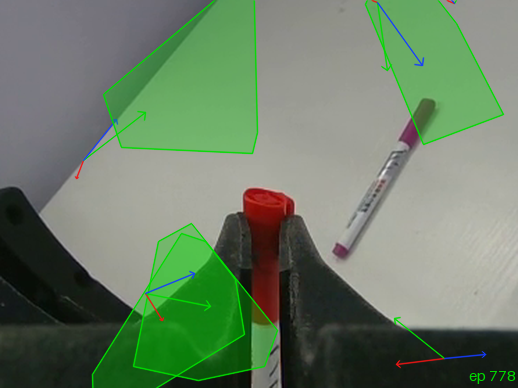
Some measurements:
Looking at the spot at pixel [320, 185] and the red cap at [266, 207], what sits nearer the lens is the red cap at [266, 207].
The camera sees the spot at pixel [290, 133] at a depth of 50.2 centimetres.
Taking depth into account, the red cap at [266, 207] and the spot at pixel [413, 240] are 25.7 centimetres apart.
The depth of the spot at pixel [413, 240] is 37.5 centimetres.
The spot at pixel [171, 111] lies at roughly 64.3 centimetres from the camera.
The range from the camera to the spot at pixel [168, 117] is 64.0 centimetres.
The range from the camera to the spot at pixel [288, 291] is 9.4 centimetres.
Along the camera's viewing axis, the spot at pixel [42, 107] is 68.4 centimetres out.
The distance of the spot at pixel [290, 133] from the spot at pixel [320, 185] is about 7.4 centimetres.
